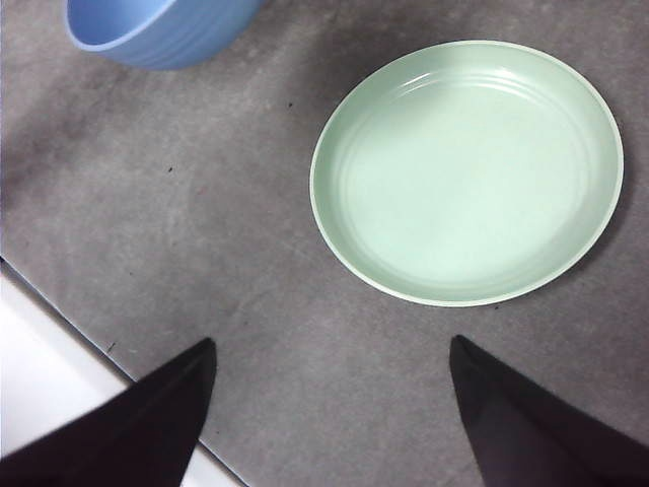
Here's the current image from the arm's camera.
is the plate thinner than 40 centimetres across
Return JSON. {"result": true}
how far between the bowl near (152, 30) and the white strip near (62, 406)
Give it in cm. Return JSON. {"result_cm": 28.4}
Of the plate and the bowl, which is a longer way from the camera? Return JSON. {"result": "plate"}
